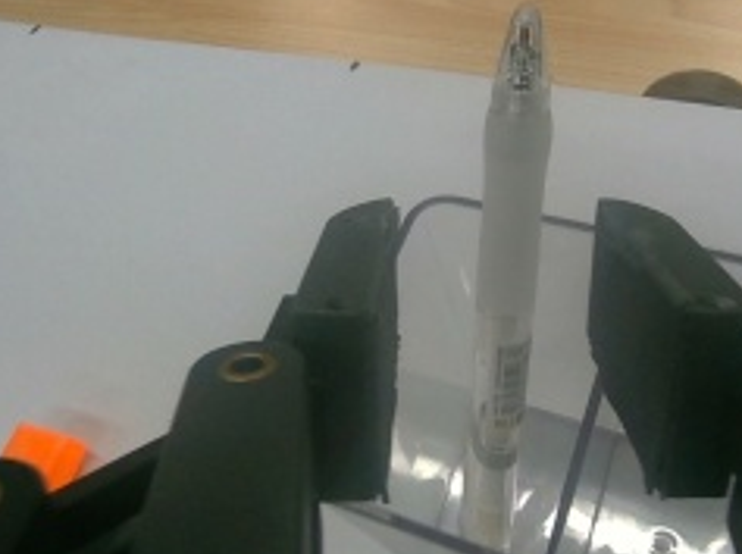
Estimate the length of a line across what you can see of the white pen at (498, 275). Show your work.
True span ≈ 1.1 cm
Edge pixels: (476, 274), (536, 278)
Span in pixels = sqrt((536 - 476)^2 + (278 - 274)^2) = 60 px
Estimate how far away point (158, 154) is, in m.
0.303
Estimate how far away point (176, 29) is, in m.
0.388
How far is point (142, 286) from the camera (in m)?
0.265
